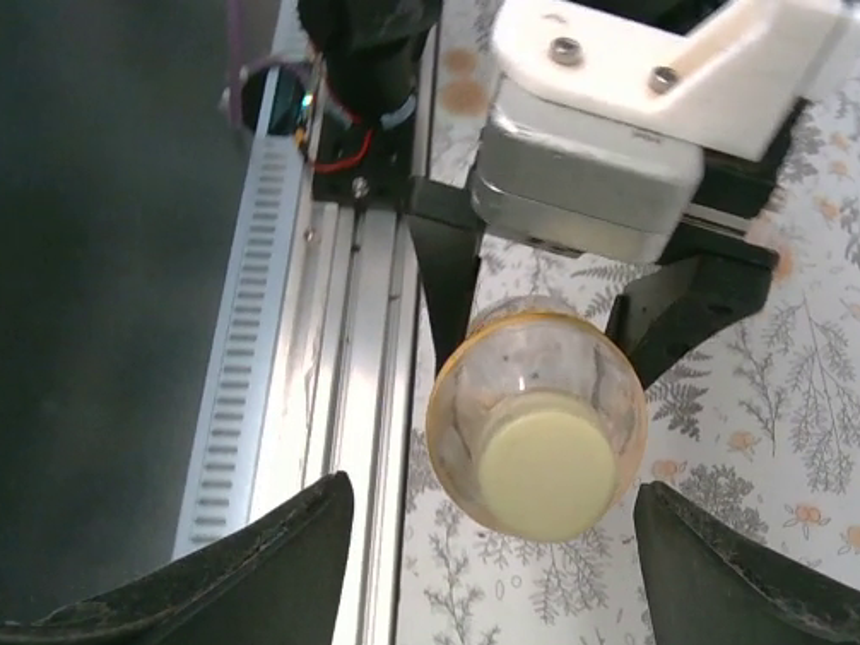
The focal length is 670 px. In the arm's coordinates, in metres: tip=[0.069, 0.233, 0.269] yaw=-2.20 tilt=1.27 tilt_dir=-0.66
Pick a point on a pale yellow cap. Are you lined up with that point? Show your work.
Pale yellow cap: pixel (544, 469)
Going straight down, the gripper lands at: (493, 494)
Gap right in the picture ≈ 0.010 m
Gap up in the picture ≈ 0.002 m
Picture right, in the arm's axes = (cos(yaw), sin(yaw)) = (cos(-2.20), sin(-2.20)) = (-0.589, -0.808)
Picture up, in the arm's axes = (-sin(yaw), cos(yaw)) = (0.808, -0.589)
Move = gap right × picture right + gap up × picture up = 0.010 × (-0.589, -0.808) + 0.002 × (0.808, -0.589) = (-0.004, -0.009) m
New position = tip + move = (0.069, 0.233) + (-0.004, -0.009) = (0.065, 0.224) m
Length of the move = √((-0.004)² + (-0.009)²) = 0.010 m
Lined up (within 0.02 m)? 0.010 < 0.02, so yes
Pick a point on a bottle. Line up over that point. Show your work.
Bottle: pixel (464, 404)
Going straight down, the gripper lands at: (493, 494)
Gap right in the picture ≈ -0.006 m
Gap up in the picture ≈ 0.027 m
Picture right, in the arm's axes = (cos(yaw), sin(yaw)) = (cos(-2.20), sin(-2.20)) = (-0.589, -0.808)
Picture up, in the arm's axes = (-sin(yaw), cos(yaw)) = (0.808, -0.589)
Move = gap right × picture right + gap up × picture up = -0.006 × (-0.589, -0.808) + 0.027 × (0.808, -0.589) = (0.025, -0.011) m
New position = tip + move = (0.069, 0.233) + (0.025, -0.011) = (0.094, 0.222) m
Length of the move = √(0.025² + (-0.011)²) = 0.027 m
Lined up before moving (within 0.02 m)? 0.027 ≥ 0.02, so no
